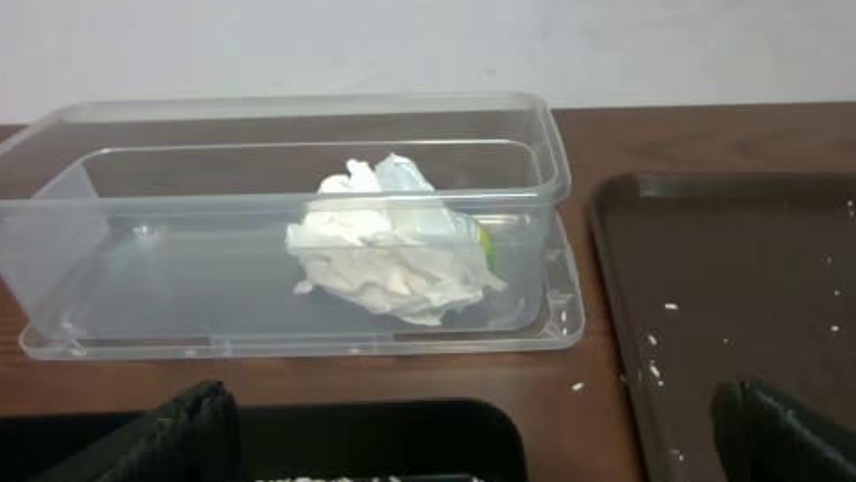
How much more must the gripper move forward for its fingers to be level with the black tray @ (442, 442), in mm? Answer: 109
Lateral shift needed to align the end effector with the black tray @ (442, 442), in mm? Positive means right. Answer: -12
